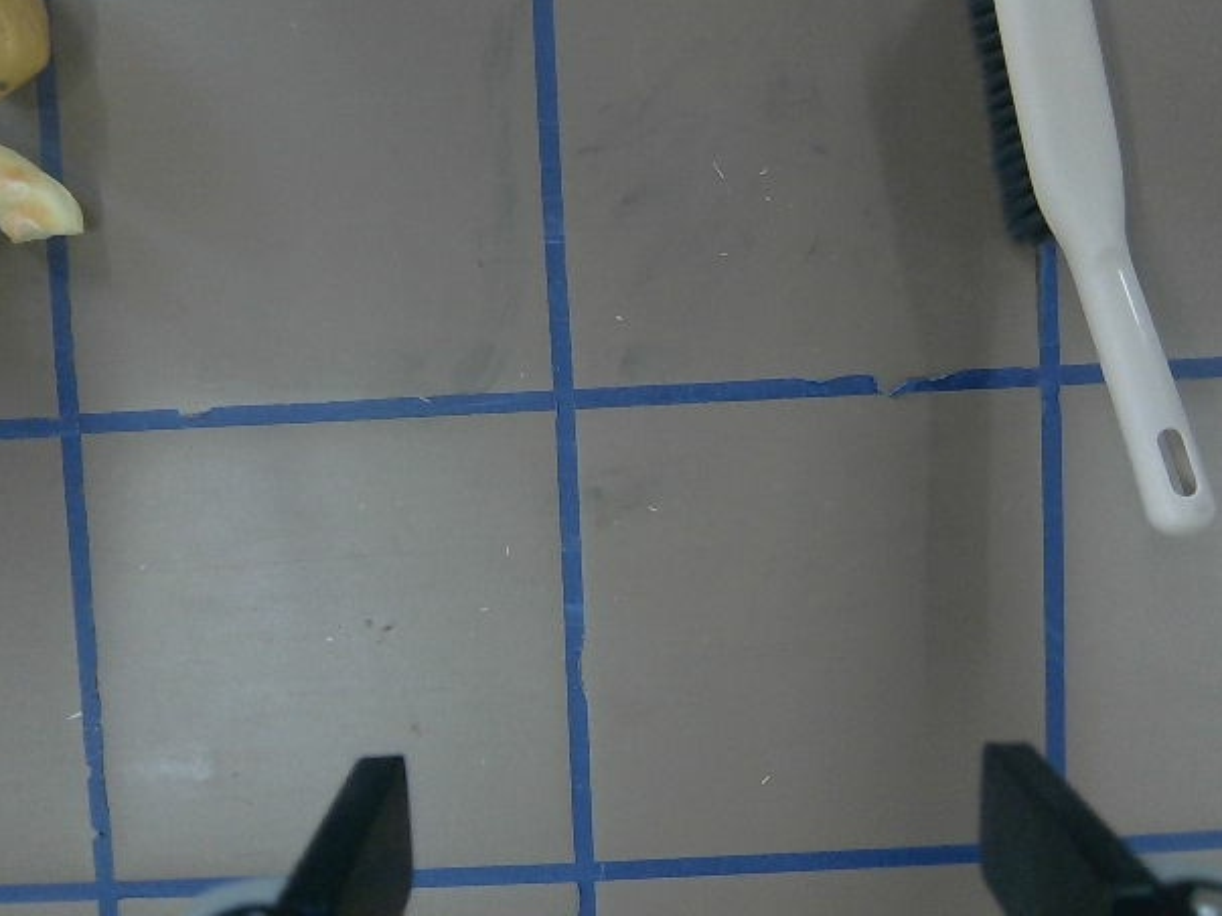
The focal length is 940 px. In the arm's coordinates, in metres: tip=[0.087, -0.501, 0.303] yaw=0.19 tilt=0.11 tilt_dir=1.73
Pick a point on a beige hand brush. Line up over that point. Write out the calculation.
Beige hand brush: pixel (1083, 207)
Spot straight below the gripper: (647, 555)
Gap right in the image ≈ 0.186 m
Gap up in the image ≈ 0.152 m
Image right, in the arm's axes = (cos(yaw), sin(yaw)) = (cos(0.19), sin(0.19)) = (0.982, 0.189)
Image up, in the arm's axes = (-sin(yaw), cos(yaw)) = (-0.189, 0.982)
Move = gap right * image right + gap up * image up = 0.186 * (0.982, 0.189) + 0.152 * (-0.189, 0.982) = (0.154, 0.184) m
New position = tip + move = (0.087, -0.501) + (0.154, 0.184) = (0.241, -0.317) m
Length of the move = sqrt(0.154^2 + 0.184^2) = 0.240 m
Lined up before moving (within 0.02 m)? 0.240 >= 0.02, so no
